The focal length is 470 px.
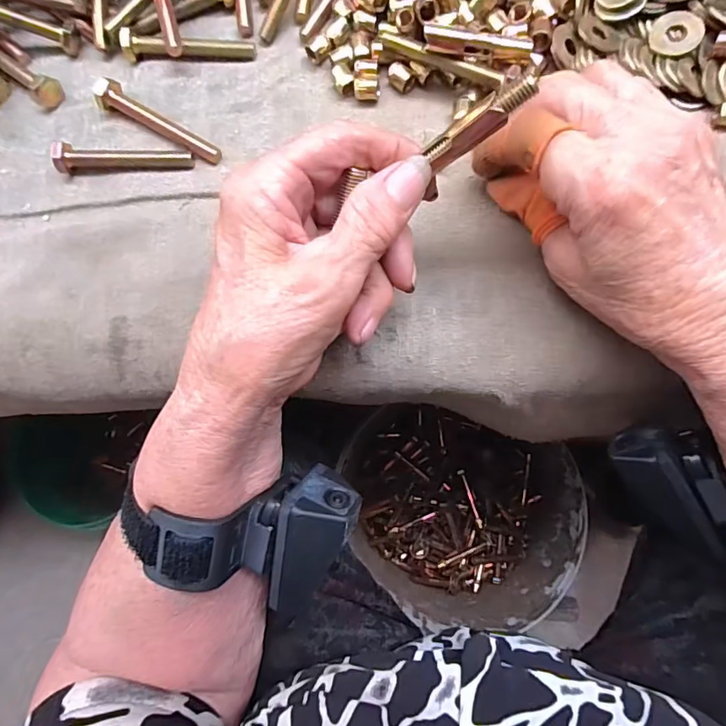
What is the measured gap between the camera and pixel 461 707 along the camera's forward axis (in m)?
0.238

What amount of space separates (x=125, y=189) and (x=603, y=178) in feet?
0.696

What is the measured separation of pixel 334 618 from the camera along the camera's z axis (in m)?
0.312

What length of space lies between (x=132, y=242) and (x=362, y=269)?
0.431 ft

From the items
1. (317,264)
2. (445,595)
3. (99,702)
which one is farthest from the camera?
(445,595)

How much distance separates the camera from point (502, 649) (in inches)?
12.43

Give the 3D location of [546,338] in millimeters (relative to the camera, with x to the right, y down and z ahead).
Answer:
(80, -11, 208)

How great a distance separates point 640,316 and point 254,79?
0.684 ft

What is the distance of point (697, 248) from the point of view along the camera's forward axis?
0.517 ft

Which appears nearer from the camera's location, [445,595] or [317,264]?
[317,264]

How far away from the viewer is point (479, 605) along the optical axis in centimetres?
52.3

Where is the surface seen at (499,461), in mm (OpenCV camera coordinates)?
(158, 113, 545)

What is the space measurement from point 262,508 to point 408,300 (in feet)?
0.367

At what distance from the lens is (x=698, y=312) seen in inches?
6.37

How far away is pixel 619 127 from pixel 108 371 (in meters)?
0.234

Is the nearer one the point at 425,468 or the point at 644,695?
the point at 644,695

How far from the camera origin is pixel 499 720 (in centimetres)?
23.1

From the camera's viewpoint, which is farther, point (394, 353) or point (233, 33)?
point (233, 33)

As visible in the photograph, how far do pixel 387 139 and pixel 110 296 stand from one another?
0.147 metres

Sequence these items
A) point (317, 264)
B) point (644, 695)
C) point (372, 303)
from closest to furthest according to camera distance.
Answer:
point (317, 264) → point (372, 303) → point (644, 695)

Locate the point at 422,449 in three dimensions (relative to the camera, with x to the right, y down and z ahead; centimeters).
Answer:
(7.1, 10.3, 56.3)

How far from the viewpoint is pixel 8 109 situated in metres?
0.241

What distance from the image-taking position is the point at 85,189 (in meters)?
0.235
